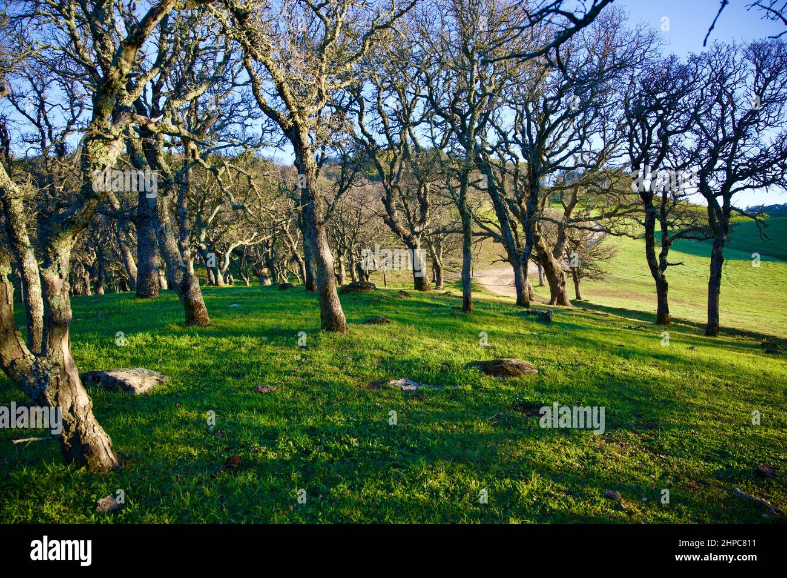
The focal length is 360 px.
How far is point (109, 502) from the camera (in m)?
4.529
